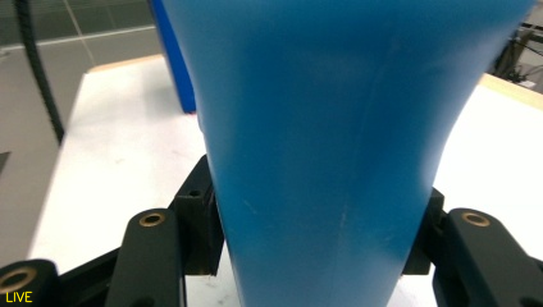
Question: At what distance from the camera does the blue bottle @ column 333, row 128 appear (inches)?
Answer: 1.7 inches

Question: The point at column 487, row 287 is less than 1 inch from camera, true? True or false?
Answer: false

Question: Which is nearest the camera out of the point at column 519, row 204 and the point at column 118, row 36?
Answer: the point at column 519, row 204

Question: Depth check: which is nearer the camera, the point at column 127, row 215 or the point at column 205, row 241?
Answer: the point at column 205, row 241

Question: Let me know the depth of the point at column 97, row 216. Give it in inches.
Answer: 8.8 inches

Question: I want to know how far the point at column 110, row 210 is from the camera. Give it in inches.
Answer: 9.0 inches

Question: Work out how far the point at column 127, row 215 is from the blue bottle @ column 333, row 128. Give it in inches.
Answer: 8.9 inches

